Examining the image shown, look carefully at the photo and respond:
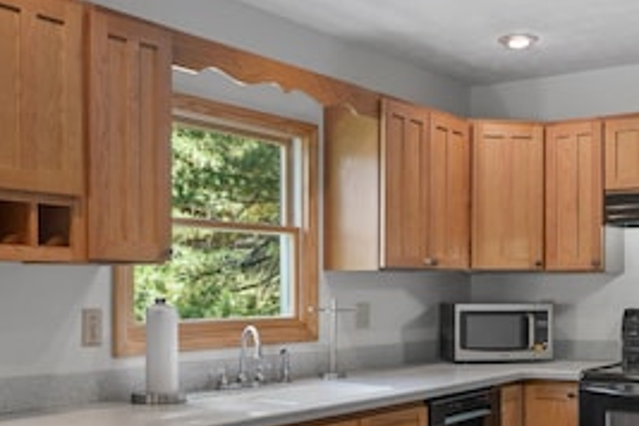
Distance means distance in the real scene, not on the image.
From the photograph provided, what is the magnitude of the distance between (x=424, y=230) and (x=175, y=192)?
48.8 inches

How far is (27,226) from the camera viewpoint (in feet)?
8.62

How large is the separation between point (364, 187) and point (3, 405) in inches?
72.1

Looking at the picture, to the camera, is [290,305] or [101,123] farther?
[290,305]

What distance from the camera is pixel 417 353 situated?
4695 mm

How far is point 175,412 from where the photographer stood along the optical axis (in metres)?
2.88

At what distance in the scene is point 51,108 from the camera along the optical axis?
8.66 ft

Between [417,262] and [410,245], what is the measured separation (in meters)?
0.10

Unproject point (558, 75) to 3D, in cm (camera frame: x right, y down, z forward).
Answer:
(128, -73, 491)

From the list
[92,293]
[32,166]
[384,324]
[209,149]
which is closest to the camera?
[32,166]

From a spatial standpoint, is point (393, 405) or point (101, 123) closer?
point (101, 123)

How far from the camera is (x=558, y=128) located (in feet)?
15.1

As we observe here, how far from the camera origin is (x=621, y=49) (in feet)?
14.3

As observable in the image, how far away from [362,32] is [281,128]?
0.57 metres

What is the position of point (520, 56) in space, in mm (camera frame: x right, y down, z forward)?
(990, -766, 4528)

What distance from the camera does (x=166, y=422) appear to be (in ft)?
8.80

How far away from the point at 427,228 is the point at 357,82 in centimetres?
75

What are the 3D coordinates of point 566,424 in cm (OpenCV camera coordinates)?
(112, 96, 406)

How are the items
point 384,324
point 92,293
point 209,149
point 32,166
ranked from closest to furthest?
point 32,166 → point 92,293 → point 209,149 → point 384,324

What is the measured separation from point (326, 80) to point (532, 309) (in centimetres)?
167

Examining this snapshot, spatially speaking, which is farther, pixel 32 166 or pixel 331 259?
pixel 331 259

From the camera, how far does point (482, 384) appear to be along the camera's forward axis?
3.86 meters

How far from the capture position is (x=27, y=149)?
2574 millimetres
